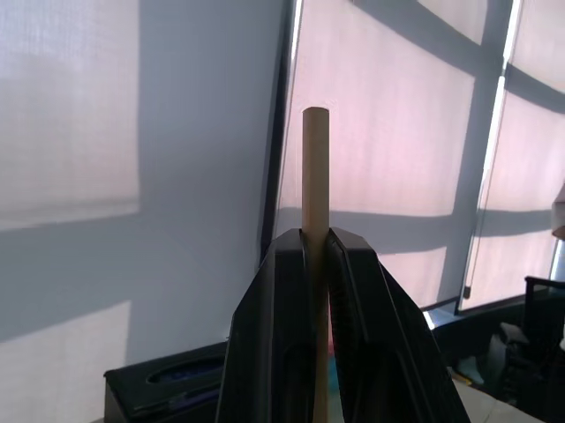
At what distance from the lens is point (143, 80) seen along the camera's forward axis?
66.1 cm

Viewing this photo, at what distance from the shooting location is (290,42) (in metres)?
0.814

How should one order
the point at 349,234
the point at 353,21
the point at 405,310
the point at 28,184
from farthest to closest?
1. the point at 353,21
2. the point at 28,184
3. the point at 349,234
4. the point at 405,310

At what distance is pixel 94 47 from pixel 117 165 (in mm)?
211

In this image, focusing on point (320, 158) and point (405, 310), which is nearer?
point (405, 310)

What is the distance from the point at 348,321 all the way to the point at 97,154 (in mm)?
702

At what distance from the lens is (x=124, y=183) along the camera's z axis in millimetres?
694

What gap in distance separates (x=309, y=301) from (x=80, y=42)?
2.286 ft

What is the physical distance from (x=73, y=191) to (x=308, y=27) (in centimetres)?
64.9

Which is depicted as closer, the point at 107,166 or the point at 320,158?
the point at 320,158

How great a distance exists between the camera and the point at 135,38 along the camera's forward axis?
63.2cm

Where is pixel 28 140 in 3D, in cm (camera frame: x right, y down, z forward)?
(-42.8, -12.3, 58.2)

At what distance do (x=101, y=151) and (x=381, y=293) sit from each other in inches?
27.71

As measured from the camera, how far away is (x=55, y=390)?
68.1 centimetres

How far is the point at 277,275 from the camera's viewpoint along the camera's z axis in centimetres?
7.0

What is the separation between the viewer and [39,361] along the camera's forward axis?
653 millimetres

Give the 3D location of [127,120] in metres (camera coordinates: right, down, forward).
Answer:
(-0.299, -0.180, 0.670)

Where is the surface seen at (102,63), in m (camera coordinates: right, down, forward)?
(-0.318, -0.267, 0.612)

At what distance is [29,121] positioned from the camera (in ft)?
1.892

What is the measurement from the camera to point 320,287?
0.091 meters

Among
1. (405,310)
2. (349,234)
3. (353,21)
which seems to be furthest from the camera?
(353,21)
